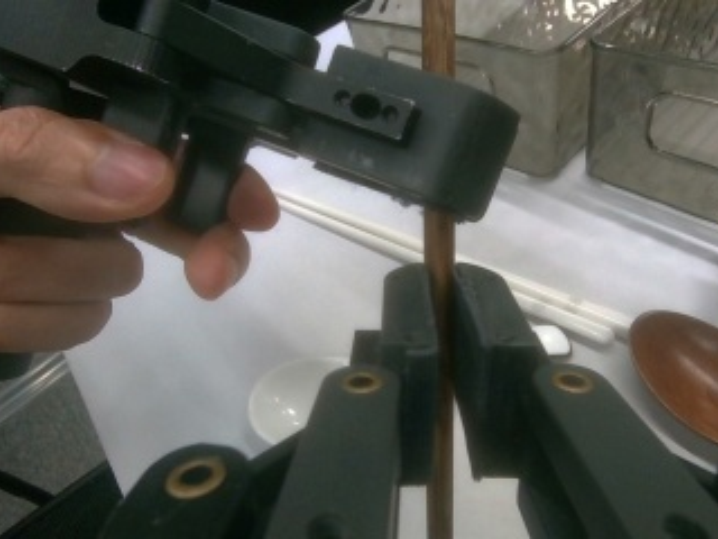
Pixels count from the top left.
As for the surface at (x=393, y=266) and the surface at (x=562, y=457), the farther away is the surface at (x=393, y=266).
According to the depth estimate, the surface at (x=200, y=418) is 232 mm from the camera.
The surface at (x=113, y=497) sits 353 mm from the camera.
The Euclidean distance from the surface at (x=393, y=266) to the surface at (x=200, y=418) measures 120 mm.
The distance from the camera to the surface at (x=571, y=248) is 235 mm.
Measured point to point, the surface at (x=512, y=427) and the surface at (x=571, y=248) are 184 mm apart.
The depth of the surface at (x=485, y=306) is 83 mm.
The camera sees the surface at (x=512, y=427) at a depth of 74 mm.
